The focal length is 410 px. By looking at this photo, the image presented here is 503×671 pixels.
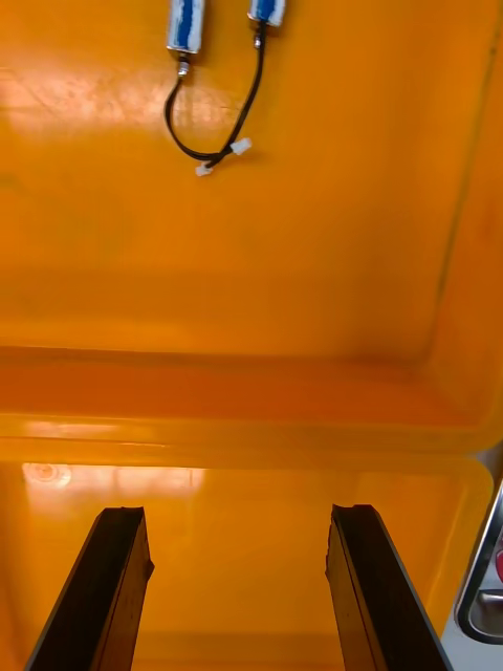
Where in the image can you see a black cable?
[244, 112]

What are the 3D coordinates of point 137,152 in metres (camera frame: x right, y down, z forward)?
(-0.055, -0.092, 0.219)

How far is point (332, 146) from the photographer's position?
0.718ft

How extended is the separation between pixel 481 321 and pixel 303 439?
11.1 centimetres

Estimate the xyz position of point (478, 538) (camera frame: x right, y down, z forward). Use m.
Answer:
(0.167, 0.150, 0.287)

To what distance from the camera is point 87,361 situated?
25.4cm

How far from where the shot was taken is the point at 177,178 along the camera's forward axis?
0.224 meters

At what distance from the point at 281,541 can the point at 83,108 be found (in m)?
0.318

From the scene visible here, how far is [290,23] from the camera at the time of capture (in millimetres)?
199

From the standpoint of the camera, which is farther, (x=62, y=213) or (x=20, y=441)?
(x=62, y=213)

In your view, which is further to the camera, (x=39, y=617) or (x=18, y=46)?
(x=39, y=617)

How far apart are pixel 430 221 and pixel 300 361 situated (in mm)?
112

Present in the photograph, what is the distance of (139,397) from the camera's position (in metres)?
0.218

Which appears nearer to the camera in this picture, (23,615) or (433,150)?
(433,150)

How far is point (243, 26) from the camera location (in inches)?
7.85

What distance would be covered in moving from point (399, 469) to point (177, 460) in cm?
11.5

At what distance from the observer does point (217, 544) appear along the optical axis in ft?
1.033

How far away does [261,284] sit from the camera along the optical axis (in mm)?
245
